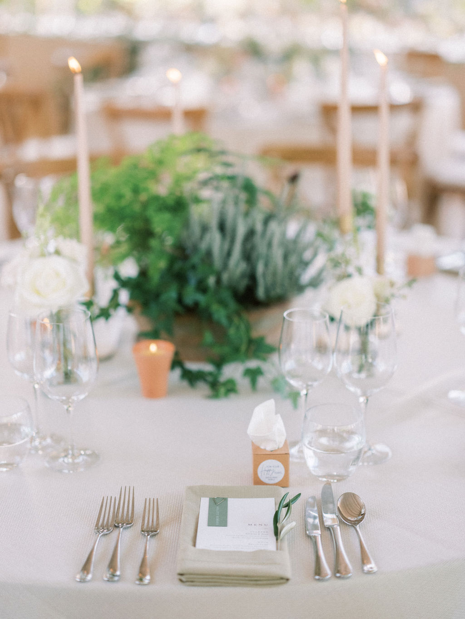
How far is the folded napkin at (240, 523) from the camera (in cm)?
73.8
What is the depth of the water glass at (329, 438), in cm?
90.6
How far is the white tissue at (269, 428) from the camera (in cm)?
91.7
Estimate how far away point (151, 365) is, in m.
1.211
